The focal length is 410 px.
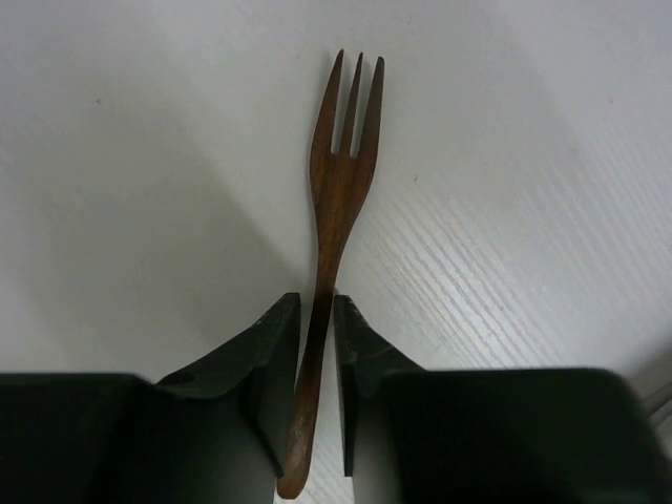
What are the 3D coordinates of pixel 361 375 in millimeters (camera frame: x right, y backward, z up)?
(4, -75, -21)

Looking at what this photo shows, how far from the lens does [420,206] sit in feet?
0.506

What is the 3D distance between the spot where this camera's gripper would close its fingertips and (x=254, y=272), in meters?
0.028

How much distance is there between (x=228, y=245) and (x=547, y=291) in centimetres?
12.5

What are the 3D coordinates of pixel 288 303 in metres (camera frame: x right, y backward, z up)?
(-0.016, -0.128, -0.014)

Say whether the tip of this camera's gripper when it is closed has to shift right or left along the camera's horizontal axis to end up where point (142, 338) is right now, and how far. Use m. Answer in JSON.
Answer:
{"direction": "left", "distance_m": 0.066}

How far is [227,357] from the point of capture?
0.284ft

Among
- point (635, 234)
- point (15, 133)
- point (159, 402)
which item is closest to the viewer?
point (159, 402)

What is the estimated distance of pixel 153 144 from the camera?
145 mm

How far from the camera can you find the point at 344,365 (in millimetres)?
83

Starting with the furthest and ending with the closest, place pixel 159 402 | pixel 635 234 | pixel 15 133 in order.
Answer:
pixel 635 234 → pixel 15 133 → pixel 159 402

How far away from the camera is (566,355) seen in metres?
0.165

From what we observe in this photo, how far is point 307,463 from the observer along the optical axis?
15.4cm

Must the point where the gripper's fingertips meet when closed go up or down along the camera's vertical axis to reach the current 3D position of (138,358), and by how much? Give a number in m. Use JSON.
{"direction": "down", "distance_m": 0.021}

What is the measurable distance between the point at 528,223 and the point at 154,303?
14.4 centimetres

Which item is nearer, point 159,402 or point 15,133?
point 159,402

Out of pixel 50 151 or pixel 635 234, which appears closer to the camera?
pixel 50 151

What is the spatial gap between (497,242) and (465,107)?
0.171 ft

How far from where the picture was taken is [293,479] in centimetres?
15.4

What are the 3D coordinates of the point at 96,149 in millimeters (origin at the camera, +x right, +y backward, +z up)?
(-85, -143, 38)

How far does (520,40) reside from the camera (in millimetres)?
152

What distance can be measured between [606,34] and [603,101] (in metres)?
0.025

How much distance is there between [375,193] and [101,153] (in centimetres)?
9.9

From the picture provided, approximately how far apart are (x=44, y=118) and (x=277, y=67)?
0.272 ft

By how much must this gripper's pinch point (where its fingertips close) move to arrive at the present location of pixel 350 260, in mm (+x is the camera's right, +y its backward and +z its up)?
(10, -5, 15)

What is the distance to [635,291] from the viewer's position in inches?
6.50

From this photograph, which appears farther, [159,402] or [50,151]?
[50,151]
